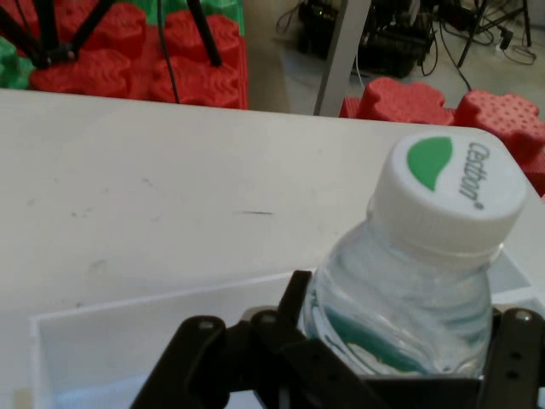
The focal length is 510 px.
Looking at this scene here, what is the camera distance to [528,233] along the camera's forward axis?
49.4 cm

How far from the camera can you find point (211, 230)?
17.17 inches

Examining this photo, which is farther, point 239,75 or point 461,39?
point 461,39

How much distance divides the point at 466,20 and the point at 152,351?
7.472 feet

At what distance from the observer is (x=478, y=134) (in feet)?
2.002

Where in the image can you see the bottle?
(417,281)

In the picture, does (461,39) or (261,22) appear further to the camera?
(461,39)

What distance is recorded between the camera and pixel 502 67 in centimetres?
204.6

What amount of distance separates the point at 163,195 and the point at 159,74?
0.293 m

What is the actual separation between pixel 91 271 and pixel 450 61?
191.7cm

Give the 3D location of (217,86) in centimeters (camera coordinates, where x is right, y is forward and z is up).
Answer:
(-7.5, 69.8, 15.9)

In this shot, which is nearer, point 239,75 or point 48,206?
point 48,206

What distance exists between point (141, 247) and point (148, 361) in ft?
0.377

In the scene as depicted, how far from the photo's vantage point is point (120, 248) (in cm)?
40.8

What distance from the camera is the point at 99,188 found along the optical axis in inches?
17.81

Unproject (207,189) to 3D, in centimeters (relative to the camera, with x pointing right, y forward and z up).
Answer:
(-6.0, 47.3, 1.3)

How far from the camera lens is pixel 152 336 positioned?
30.3 cm

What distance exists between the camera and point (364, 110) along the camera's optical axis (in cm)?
74.8
